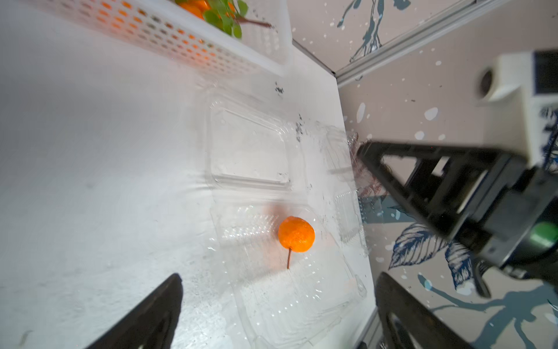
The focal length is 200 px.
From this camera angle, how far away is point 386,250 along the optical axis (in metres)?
0.64

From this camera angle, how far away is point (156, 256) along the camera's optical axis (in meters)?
0.20

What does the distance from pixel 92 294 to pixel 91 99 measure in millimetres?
166

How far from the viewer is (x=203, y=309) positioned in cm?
23.0

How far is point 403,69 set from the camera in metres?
0.61

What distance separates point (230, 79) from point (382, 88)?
21.64 inches

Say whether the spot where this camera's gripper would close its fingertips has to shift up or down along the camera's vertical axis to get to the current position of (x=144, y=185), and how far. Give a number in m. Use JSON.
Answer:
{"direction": "up", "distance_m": 0.036}

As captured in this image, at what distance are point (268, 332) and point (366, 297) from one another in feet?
1.28

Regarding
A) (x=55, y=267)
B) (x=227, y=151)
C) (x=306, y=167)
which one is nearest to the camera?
(x=55, y=267)

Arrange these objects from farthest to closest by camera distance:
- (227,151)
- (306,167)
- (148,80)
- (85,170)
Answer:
(306,167), (227,151), (148,80), (85,170)

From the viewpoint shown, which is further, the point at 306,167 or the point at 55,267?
the point at 306,167

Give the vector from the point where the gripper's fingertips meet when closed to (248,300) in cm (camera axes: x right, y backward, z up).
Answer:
(-4.2, -18.1, -12.1)

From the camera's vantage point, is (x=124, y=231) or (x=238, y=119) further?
(x=238, y=119)

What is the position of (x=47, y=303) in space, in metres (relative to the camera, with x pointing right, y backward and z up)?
(-0.175, -0.148, -0.095)

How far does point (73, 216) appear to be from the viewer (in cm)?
16.6

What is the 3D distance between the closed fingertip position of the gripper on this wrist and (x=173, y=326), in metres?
0.05

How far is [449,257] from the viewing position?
0.53 metres

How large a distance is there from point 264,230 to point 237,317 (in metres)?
0.11

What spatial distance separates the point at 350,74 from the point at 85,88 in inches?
29.01

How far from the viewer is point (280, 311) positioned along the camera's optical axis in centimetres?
31.5

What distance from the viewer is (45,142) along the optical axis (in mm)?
162

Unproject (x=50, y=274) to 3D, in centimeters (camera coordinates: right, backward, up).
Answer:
(-17.6, -15.2, -7.6)

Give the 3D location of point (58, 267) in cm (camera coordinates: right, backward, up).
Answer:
(-17.4, -15.5, -7.2)

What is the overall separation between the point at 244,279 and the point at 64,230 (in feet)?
0.65

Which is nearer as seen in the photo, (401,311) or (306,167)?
(401,311)

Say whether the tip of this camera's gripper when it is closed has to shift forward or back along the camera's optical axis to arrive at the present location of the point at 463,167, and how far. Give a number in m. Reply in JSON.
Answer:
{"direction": "forward", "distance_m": 0.036}

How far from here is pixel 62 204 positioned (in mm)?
162
